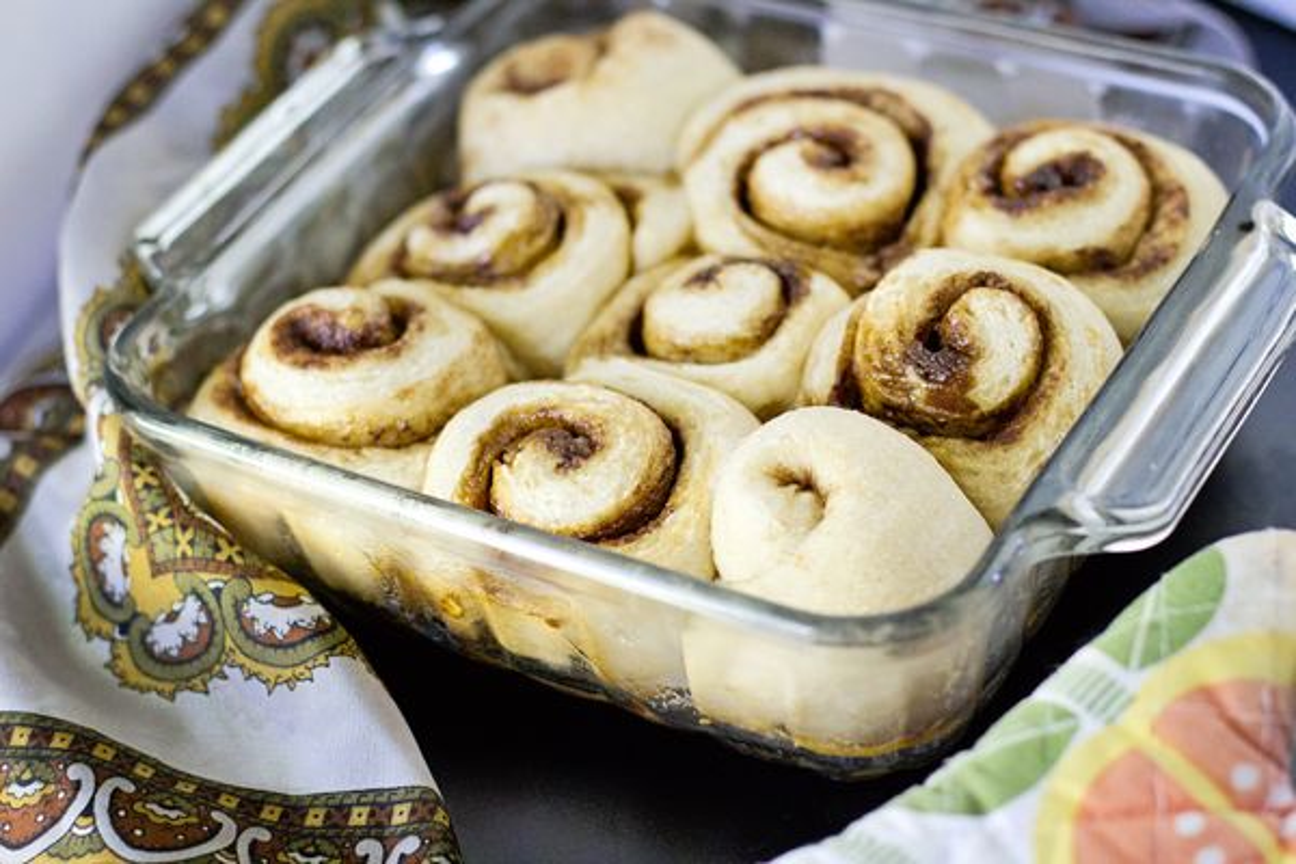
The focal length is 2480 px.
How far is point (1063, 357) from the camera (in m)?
0.555
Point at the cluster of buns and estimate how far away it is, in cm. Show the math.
Pixel: (726, 342)
Opposite edges: (191, 411), (1202, 238)
Size in the image = √((1202 - 191)² + (411 - 238)²) = 1026 px
Physical size ≈ 24.7 cm
Depth = focal length × physical size / size in the image = 2480 × 24.7 / 1026 = 59.7 cm
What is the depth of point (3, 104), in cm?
70.1
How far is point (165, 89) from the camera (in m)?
0.720
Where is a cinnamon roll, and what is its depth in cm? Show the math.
Pixel: (828, 560)
Opposite edges: (793, 737), (862, 417)
Size in the image = √((862 - 793)² + (737 - 417)²) = 327 px
Physical size ≈ 7.0 cm
Depth = focal length × physical size / size in the image = 2480 × 7.0 / 327 = 53.1 cm
